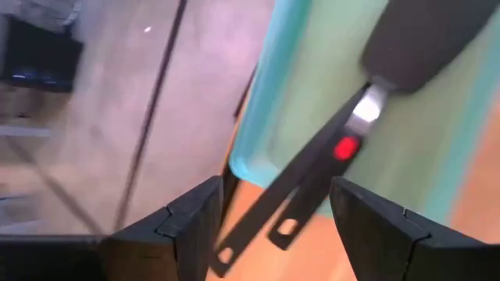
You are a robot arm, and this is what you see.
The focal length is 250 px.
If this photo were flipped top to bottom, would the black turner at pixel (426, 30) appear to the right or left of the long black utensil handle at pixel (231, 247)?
Right.
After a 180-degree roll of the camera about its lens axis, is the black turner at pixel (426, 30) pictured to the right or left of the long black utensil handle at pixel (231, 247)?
Left.
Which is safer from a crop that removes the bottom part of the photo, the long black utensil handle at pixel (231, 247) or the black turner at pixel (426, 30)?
The black turner.
